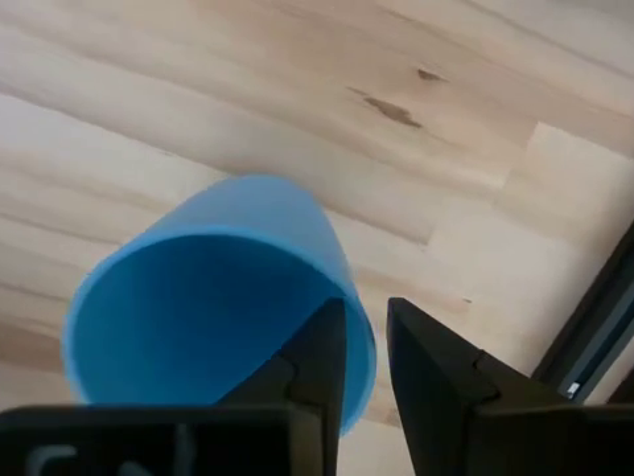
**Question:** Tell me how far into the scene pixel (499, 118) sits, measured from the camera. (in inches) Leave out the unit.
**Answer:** 7.6

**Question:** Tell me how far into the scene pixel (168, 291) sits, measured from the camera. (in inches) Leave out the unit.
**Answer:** 6.1

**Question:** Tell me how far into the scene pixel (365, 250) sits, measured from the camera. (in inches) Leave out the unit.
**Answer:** 8.5

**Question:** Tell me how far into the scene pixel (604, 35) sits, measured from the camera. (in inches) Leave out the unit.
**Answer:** 7.1

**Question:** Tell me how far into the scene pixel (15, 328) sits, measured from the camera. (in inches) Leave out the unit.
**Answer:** 9.1

